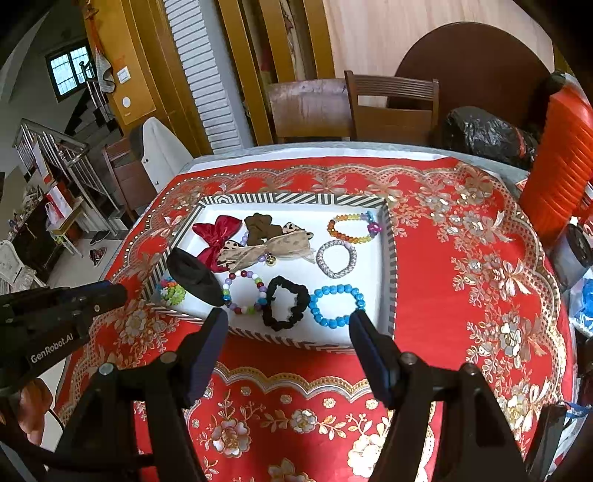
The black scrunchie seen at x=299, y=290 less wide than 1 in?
no

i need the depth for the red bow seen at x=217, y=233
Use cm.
Approximately 35.1 cm.

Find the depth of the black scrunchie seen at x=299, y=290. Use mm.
280 mm from the camera.

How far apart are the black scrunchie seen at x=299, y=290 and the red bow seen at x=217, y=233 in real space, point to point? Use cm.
Around 16.5 cm, point to point.

